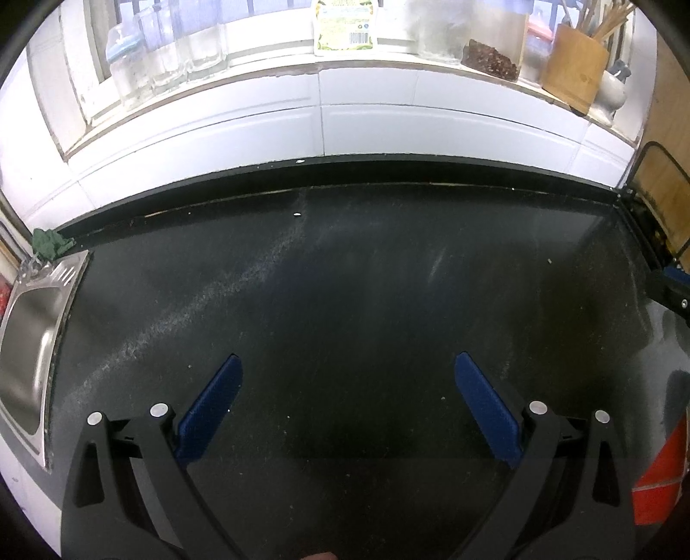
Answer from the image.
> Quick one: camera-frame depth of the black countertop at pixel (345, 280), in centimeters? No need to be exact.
26 centimeters or so.
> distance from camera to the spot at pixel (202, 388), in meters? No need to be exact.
The depth is 0.08 meters.
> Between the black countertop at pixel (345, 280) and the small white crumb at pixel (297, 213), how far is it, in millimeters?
Close to 116 millimeters.
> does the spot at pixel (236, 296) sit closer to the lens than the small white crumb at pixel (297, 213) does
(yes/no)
Yes
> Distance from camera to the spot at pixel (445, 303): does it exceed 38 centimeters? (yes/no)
No
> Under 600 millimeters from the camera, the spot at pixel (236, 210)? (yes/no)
Yes
